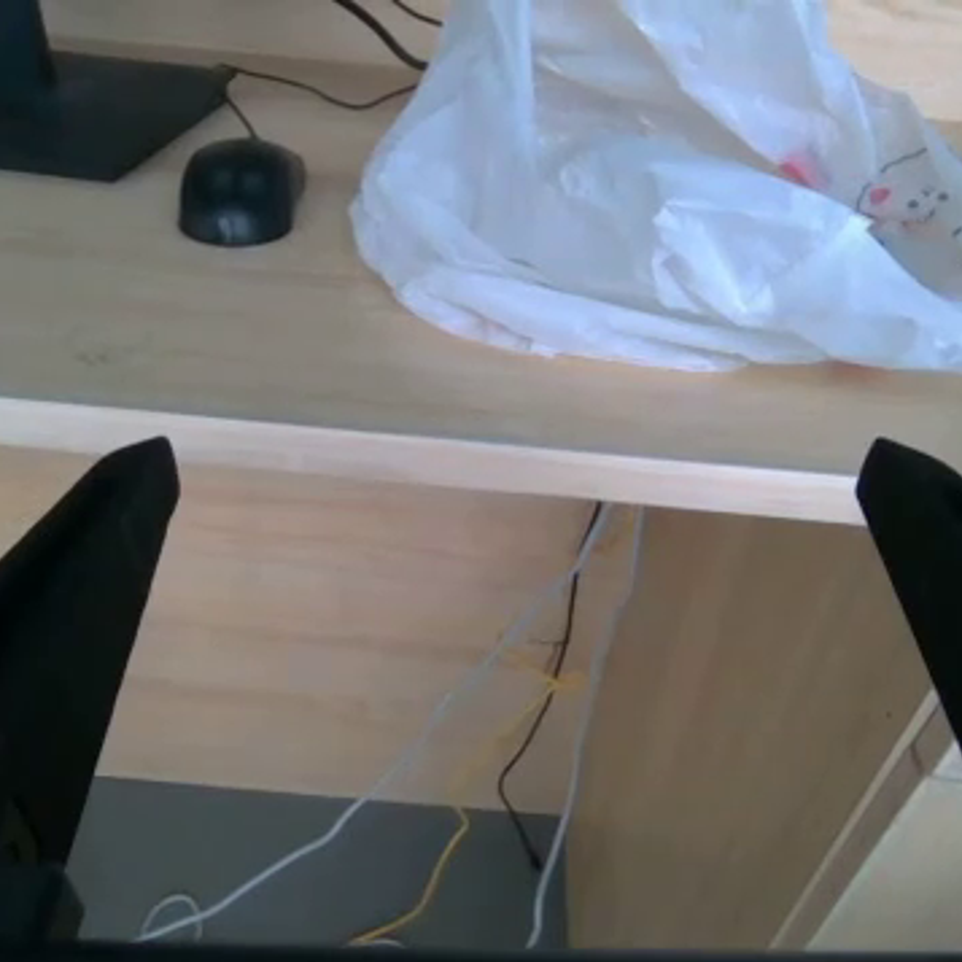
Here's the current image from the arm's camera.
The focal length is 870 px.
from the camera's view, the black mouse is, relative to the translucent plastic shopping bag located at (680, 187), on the left.
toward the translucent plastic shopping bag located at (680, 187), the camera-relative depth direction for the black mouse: closer
